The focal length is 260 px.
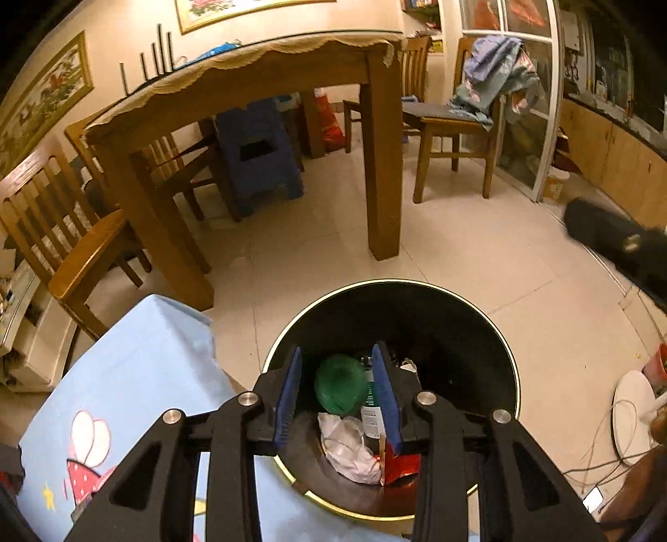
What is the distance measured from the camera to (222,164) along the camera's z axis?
1.080 metres

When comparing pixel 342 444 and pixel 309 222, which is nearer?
pixel 342 444

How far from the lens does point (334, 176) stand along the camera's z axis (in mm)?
1505

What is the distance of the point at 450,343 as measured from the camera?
0.958 feet

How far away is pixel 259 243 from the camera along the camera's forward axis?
1.123 metres

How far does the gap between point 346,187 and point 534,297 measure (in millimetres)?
1108

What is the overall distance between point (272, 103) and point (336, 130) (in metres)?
0.906

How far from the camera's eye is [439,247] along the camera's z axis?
95.8cm

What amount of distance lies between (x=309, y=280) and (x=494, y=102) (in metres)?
1.182

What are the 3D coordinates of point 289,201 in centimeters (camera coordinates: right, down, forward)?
(-25.6, -47.5, 134.5)

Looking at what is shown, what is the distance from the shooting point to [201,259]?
3.195ft

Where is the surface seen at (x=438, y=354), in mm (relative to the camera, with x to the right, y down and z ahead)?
(138, 89, 315)

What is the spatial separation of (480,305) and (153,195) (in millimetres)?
1082

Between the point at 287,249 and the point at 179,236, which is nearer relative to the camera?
the point at 179,236

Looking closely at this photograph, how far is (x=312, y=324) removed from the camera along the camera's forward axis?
0.914 ft

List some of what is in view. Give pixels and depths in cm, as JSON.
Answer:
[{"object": "crumpled white wrapper", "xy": [348, 446], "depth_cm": 31.2}, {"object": "smooth tiled floor", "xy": [459, 259], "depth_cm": 90.6}, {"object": "black bin", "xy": [480, 334], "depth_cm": 24.8}, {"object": "blue cartoon tablecloth", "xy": [138, 367], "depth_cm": 20.4}, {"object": "green cap", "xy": [340, 388], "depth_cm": 30.0}]

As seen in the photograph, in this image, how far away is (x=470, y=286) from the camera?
2.668 ft
